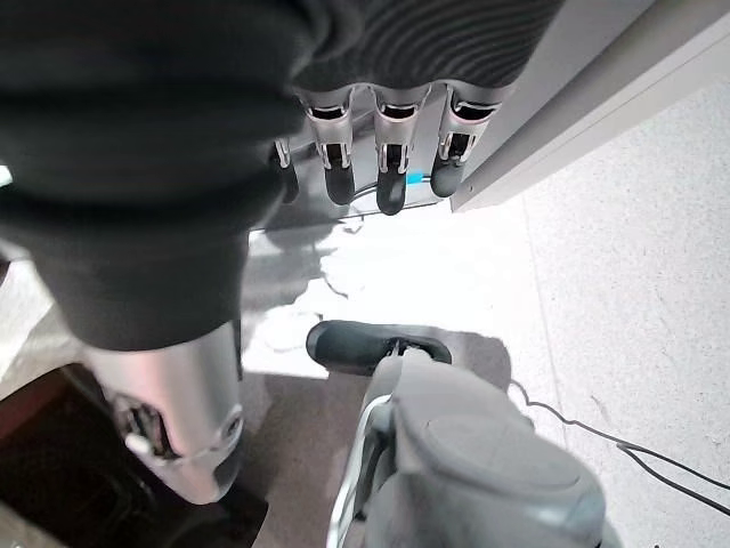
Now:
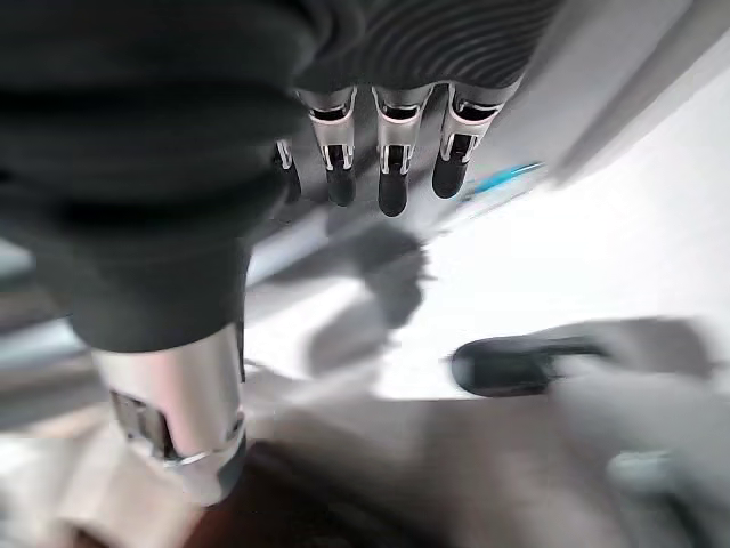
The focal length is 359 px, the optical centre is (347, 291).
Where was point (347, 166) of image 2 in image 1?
on the gripper
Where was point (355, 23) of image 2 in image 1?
on the gripper
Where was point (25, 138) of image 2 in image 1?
on the gripper
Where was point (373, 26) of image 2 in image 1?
on the gripper
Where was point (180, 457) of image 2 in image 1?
on the gripper
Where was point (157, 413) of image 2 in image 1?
on the gripper
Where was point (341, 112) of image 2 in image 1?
on the gripper
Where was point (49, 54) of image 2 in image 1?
on the gripper
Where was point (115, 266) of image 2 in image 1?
on the gripper
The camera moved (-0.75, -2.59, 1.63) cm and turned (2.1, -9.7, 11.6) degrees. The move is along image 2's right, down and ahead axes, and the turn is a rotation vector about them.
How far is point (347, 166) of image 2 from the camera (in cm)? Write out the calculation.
Match in image 1: it moves with the camera, so can't triangulate
Estimated depth ≈ 17.2 cm
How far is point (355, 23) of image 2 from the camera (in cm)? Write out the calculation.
Match in image 1: it moves with the camera, so can't triangulate
Estimated depth ≈ 5.8 cm
